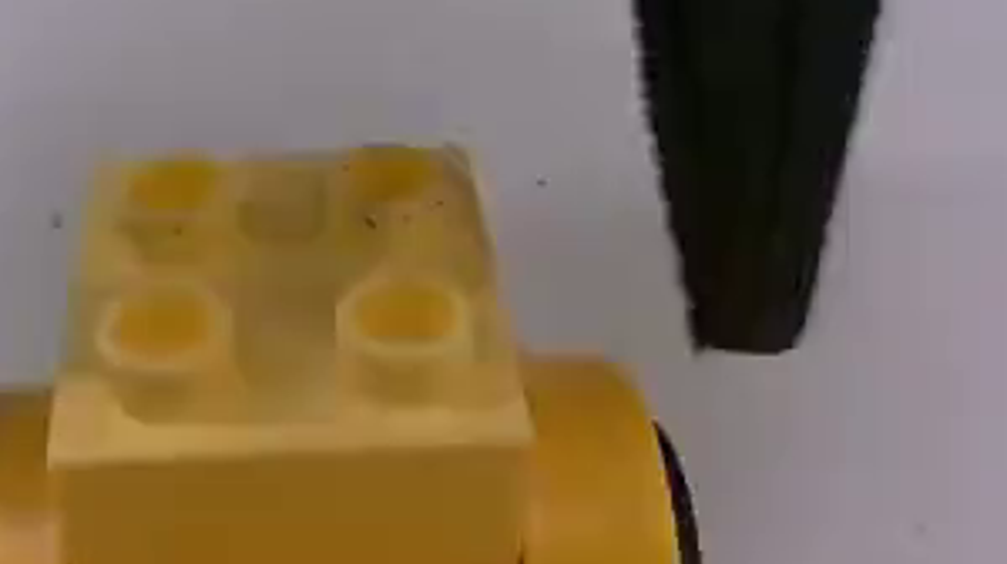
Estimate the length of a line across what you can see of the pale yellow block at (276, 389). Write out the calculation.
Physical size ≈ 3.2 cm
Endpoints: (55, 400), (521, 378)
Size in pixels = √((521 − 55)² + (400 − 378)²) = 467 px
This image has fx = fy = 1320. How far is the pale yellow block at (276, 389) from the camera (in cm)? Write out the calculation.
Depth = focal length × physical size ÷ size in pixels = 1320 × 3.2 ÷ 467 = 9.0 cm
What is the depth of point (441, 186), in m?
0.104
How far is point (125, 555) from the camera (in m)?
0.091
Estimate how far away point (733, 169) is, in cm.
9.7
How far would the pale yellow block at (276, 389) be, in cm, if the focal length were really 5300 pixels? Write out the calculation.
Depth = focal length × physical size ÷ size in pixels = 5300 × 3.2 ÷ 467 = 36.3 cm
